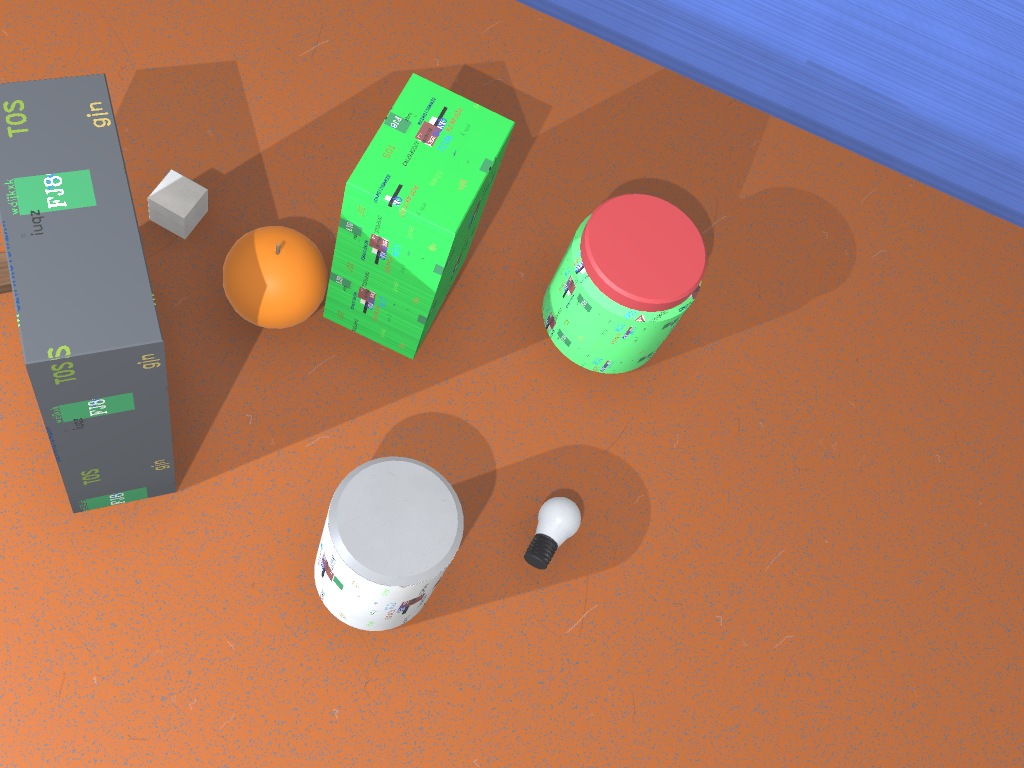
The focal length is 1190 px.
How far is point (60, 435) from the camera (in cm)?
60.9
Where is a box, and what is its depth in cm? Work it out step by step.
Location: (84, 291)
Opposite edges: (14, 302), (148, 276)
Size in the image = √((148 − 14)² + (302 − 276)²) = 136 px
Physical size ≈ 6.0 cm
Distance = focal length × physical size / size in the image = 1190 × 6.0 / 136 = 52.5 cm
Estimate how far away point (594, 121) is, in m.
0.931
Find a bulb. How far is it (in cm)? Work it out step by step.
Location: (552, 530)
Opposite edges: (542, 569), (566, 498)
Size in the image = √((566 − 542)² + (569 − 498)²) = 75 px
Physical size ≈ 4.8 cm
Distance = focal length × physical size / size in the image = 1190 × 4.8 / 75 = 76.2 cm
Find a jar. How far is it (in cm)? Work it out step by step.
Location: (624, 283)
Opposite edges: (583, 366), (667, 202)
Size in the image = √((667 − 583)² + (366 − 202)²) = 184 px
Physical size ≈ 12.6 cm
Distance = focal length × physical size / size in the image = 1190 × 12.6 / 184 = 81.5 cm
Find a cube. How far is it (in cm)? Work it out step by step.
Location: (178, 204)
Opposite edges: (154, 190), (202, 217)
Size in the image = √((202 − 154)² + (217 − 190)²) = 55 px
Physical size ≈ 3.5 cm
Distance = focal length × physical size / size in the image = 1190 × 3.5 / 55 = 75.7 cm
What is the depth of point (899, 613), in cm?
80.9
